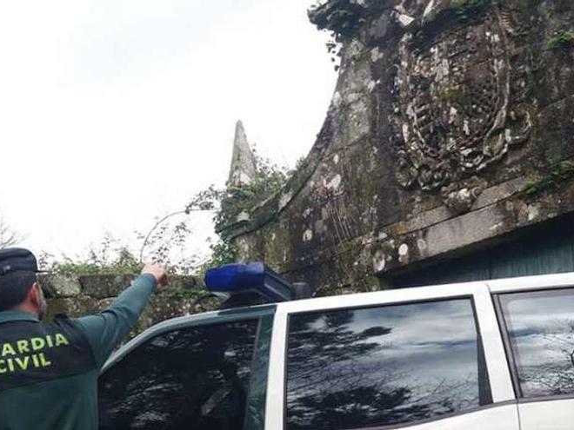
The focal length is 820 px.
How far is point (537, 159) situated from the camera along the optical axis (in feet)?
20.2

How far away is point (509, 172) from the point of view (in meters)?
6.35

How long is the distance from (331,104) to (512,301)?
18.2ft

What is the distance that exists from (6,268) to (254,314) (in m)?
0.94

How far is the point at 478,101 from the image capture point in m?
6.55

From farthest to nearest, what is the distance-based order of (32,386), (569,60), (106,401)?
(569,60) → (106,401) → (32,386)

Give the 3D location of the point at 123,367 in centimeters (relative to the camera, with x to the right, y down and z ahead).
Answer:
(-67, 62, 334)

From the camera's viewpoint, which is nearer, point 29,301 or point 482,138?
point 29,301

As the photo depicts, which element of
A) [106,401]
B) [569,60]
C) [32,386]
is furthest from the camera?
[569,60]

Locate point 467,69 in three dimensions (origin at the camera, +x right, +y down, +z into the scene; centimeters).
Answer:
(148, -119, 669)

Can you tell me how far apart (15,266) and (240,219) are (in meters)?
6.02

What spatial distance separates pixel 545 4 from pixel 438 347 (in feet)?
14.0

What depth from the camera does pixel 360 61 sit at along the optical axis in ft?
26.2

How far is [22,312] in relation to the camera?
292 cm

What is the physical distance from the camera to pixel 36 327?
2.88 meters

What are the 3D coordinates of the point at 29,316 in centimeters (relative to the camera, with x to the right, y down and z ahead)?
(-92, 36, 292)

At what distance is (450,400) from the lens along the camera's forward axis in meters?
2.77

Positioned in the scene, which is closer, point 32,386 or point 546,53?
point 32,386

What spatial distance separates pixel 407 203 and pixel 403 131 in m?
0.64

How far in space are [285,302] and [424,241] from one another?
3968 millimetres

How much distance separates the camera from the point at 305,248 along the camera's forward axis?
822 centimetres

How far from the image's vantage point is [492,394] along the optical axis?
8.94ft
